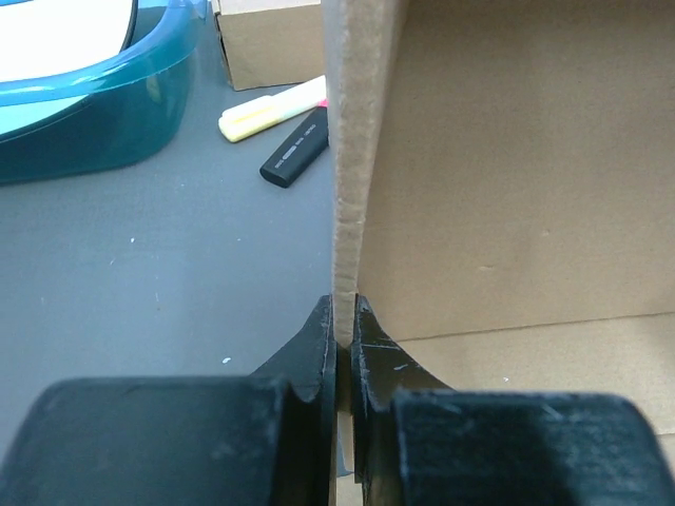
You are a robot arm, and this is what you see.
Depth reading at the surface at (x=396, y=156) in inches? No need to be exact.
6 inches
Say the depth of the surface at (x=148, y=185). Answer in inches. No need to be exact.
11 inches
the depth at the surface at (x=528, y=313) in inches? No need to be exact.
8 inches
How much distance separates the camera from the surface at (x=618, y=237) in inches? No need to be exact.
7 inches
closer to camera: the surface at (x=610, y=242) or the surface at (x=105, y=192)?
the surface at (x=610, y=242)
Length of the straight line joining the surface at (x=610, y=242) and the surface at (x=105, y=192) in inches? No need to be exact.
12 inches
Under 10 inches from the camera, the surface at (x=479, y=276)? (yes/no)
yes
